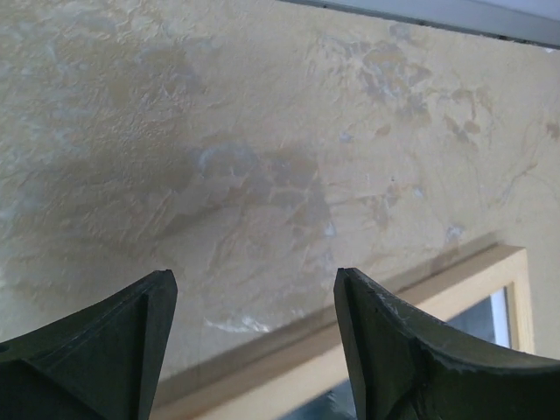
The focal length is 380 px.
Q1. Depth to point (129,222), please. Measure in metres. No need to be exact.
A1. 0.16 metres

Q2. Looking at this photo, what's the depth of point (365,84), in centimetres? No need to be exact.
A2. 22 centimetres

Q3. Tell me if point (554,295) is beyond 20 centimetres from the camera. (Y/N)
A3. Y

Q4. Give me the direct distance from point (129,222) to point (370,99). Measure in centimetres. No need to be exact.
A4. 15 centimetres

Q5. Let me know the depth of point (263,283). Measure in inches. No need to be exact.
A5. 8 inches

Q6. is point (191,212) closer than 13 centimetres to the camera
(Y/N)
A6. N

